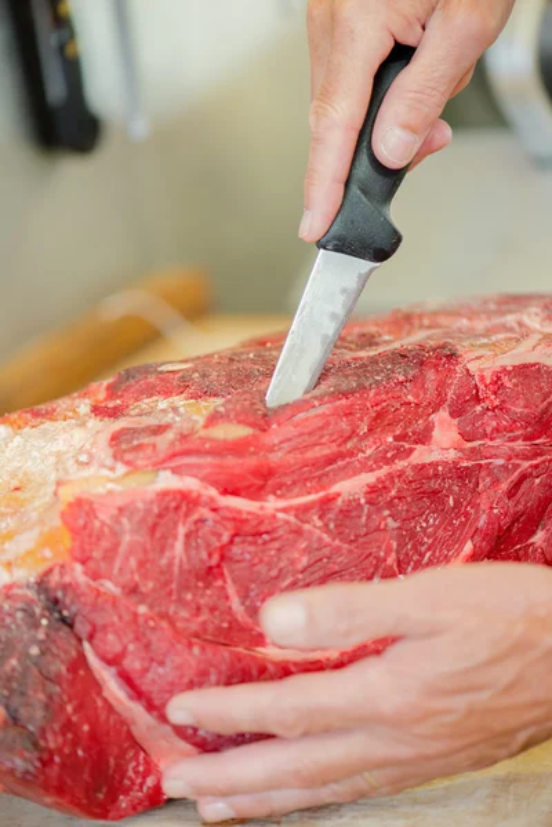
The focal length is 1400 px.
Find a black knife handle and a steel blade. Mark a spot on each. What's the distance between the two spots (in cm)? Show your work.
Black knife handle: pixel (370, 185), depth ≈ 74.4 cm
Steel blade: pixel (318, 324), depth ≈ 73.7 cm
Gap in the image plane ≈ 7.9 cm
Depth gap = 74.4 - 73.7 = 0.7 cm
Straight-line distance = √(gap in the image plane² + depth gap²) = √(7.9² + 0.7²) = 7.9 cm
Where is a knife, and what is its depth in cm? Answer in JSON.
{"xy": [344, 254], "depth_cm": 73.5}
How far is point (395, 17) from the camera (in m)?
0.759
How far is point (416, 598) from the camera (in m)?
0.661
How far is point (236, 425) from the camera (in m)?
0.710
